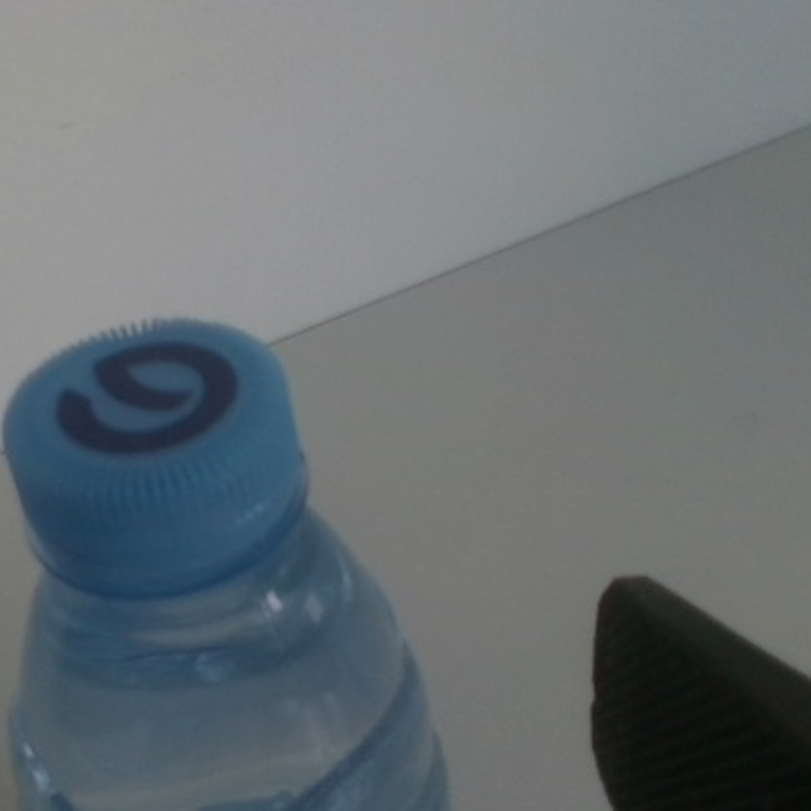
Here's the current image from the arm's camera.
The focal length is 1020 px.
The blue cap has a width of 10.0cm.
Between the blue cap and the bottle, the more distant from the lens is the blue cap.
